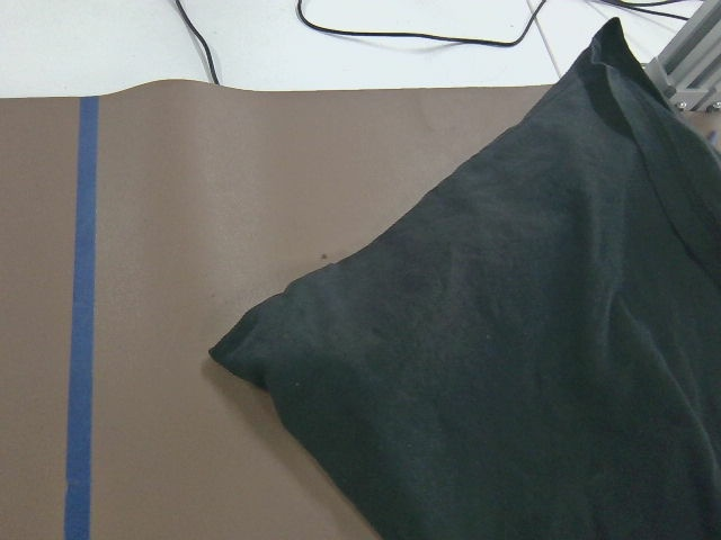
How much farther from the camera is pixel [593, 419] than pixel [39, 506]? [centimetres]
About 5.1 centimeters.
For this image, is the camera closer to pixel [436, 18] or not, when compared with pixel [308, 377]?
No.
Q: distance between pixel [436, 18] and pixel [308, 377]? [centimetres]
About 43.7 centimeters.
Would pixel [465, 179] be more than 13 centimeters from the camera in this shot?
Yes.
